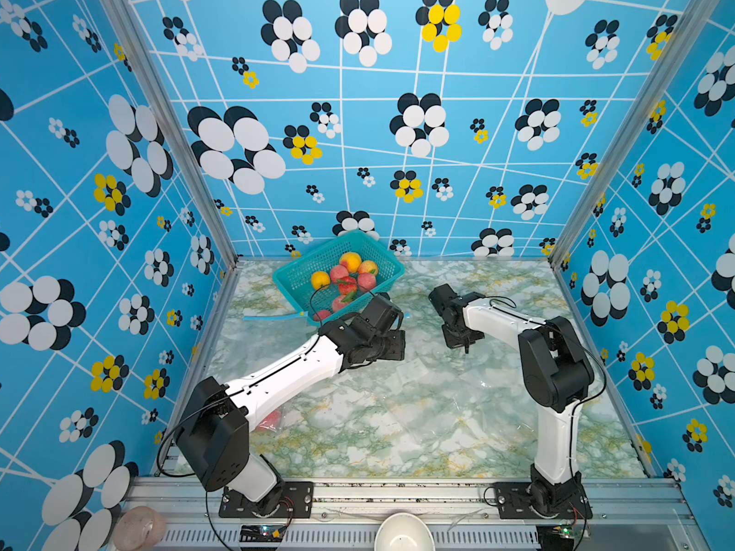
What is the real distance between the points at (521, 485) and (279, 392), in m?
0.620
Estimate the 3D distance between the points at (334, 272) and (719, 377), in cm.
95.5
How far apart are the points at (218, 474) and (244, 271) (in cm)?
86.1
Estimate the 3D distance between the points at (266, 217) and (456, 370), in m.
0.777
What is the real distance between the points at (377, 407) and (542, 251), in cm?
83.5
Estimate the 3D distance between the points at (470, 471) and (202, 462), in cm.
60.6
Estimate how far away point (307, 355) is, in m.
0.530
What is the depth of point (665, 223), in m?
0.805
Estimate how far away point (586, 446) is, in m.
0.828
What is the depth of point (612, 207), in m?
0.975
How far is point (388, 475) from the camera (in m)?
0.790
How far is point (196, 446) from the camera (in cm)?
44.2
